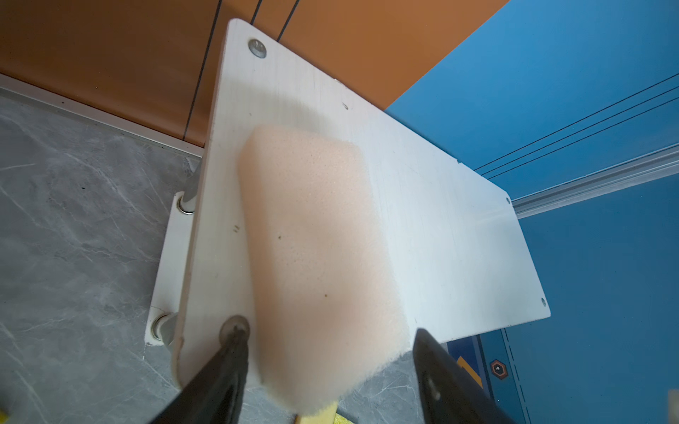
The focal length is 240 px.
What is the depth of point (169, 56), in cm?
33.4
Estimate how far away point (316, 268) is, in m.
0.101
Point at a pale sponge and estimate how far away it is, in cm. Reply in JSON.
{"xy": [331, 321], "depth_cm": 9.8}
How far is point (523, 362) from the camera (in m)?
0.655
